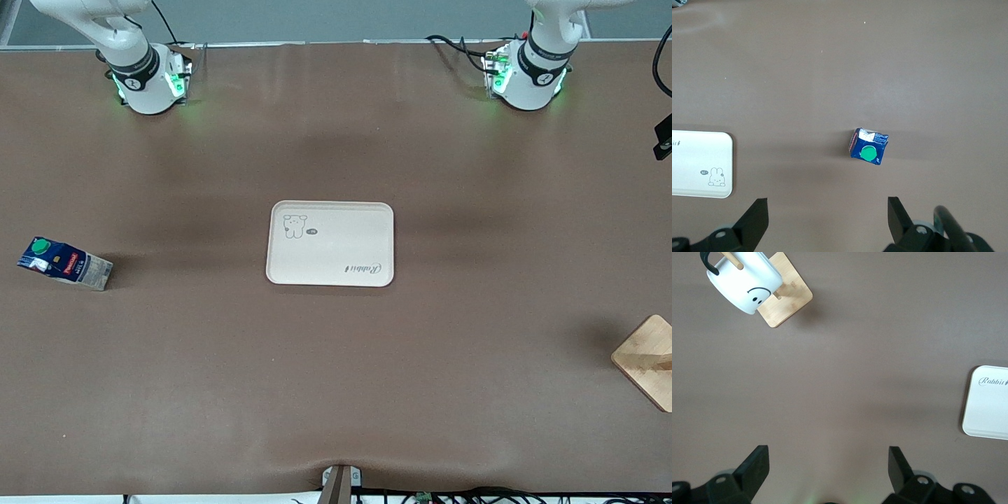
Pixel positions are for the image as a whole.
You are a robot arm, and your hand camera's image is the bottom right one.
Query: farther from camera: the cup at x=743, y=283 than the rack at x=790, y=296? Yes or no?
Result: No
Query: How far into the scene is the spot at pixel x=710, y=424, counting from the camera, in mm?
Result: About 672 mm
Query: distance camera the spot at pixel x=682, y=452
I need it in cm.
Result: About 69.1 cm
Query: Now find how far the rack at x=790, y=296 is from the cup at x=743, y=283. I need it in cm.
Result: About 30.7 cm
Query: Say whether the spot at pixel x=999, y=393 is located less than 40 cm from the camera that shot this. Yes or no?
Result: No
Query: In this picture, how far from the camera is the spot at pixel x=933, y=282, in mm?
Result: About 580 mm
